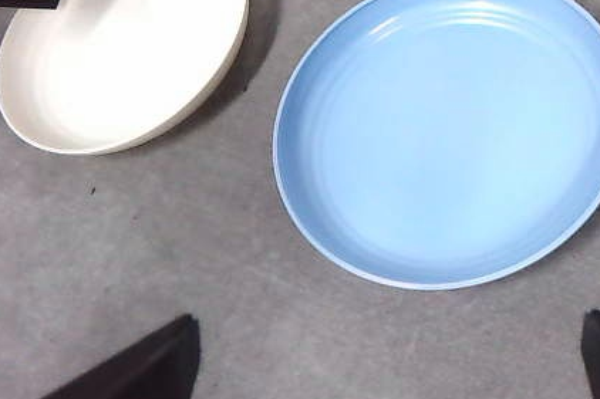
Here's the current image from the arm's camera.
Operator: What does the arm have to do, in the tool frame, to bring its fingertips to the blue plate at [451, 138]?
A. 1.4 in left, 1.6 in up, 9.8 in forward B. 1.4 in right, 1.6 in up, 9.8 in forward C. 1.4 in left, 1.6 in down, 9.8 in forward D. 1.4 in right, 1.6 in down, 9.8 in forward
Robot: D
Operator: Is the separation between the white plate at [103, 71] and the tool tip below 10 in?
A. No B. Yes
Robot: A
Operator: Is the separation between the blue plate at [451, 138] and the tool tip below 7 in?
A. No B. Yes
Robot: A
